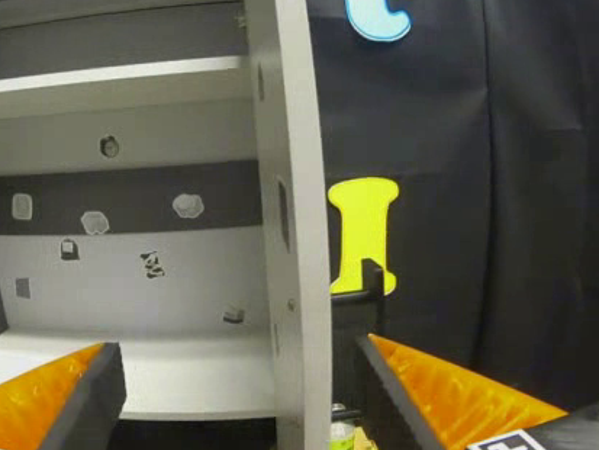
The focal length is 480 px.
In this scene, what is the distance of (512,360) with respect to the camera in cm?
56.3

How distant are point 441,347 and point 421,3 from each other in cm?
51.6

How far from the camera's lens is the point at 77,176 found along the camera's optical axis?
350mm

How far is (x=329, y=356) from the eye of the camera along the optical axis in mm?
108

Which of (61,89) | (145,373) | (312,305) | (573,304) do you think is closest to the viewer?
(312,305)

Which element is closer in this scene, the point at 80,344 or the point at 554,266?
the point at 80,344

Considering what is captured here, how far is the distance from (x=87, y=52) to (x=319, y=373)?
0.346 meters

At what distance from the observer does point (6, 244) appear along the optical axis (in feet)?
1.143

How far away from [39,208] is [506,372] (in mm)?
604

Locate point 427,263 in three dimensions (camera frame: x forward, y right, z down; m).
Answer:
(0.571, 0.161, 0.059)

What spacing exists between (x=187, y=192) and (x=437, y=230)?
333 millimetres

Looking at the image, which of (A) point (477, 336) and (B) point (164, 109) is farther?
(A) point (477, 336)

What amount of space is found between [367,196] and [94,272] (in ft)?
1.023

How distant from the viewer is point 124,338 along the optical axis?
14.52 inches

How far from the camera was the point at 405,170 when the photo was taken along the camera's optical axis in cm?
54.4

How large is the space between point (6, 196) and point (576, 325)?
61.9cm

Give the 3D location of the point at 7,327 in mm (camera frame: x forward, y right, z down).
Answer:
(360, -259, 121)

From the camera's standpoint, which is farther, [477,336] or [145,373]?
[477,336]

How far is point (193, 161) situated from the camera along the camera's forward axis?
1.199ft

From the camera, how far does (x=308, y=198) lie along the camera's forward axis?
0.329ft

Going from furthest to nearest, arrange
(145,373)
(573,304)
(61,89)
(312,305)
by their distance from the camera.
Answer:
1. (573,304)
2. (145,373)
3. (61,89)
4. (312,305)

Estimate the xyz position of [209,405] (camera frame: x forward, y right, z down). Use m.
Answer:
(0.272, -0.051, 0.132)

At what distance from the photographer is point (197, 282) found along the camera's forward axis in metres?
0.384
